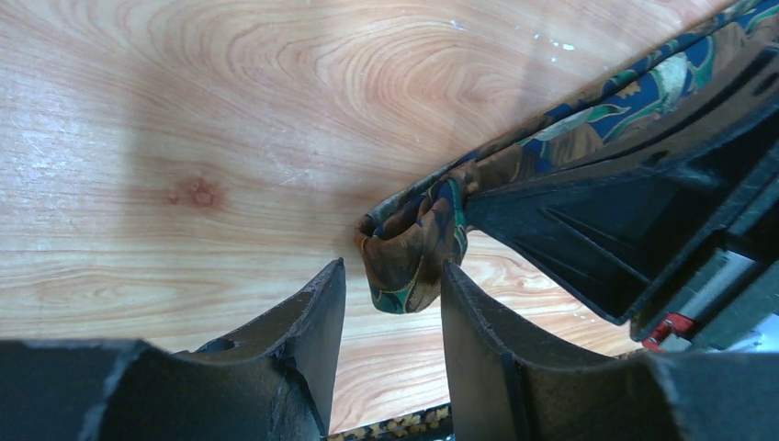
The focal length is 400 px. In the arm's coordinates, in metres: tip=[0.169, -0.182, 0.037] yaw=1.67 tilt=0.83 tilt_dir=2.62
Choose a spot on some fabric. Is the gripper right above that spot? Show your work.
Fabric: pixel (412, 230)
Going straight down, the gripper lands at: (392, 270)
Gap right in the image ≈ 0.009 m
Gap up in the image ≈ 0.014 m
Image right, in the arm's axes = (cos(yaw), sin(yaw)) = (cos(1.67), sin(1.67)) = (-0.099, 0.995)
Image up, in the arm's axes = (-sin(yaw), cos(yaw)) = (-0.995, -0.099)
Move = gap right * image right + gap up * image up = 0.009 * (-0.099, 0.995) + 0.014 * (-0.995, -0.099) = (-0.015, 0.008) m
Goal = tip + move = (0.169, -0.182) + (-0.015, 0.008) = (0.154, -0.174) m
Distance to move = sqrt((-0.015)^2 + 0.008^2) = 0.017 m
Lined up (within 0.02 m)? 0.017 < 0.02, so yes
